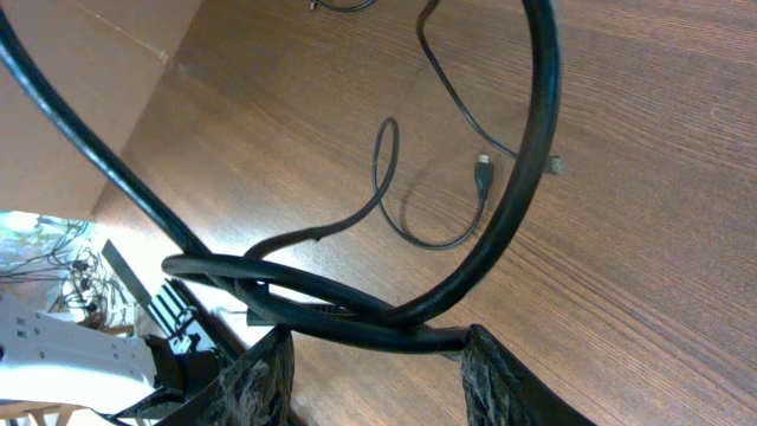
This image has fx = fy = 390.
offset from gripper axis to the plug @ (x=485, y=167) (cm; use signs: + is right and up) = [12.6, -6.9]
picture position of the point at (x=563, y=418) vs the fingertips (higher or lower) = lower
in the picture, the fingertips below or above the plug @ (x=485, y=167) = below
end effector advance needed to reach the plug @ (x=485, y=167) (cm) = 36.0
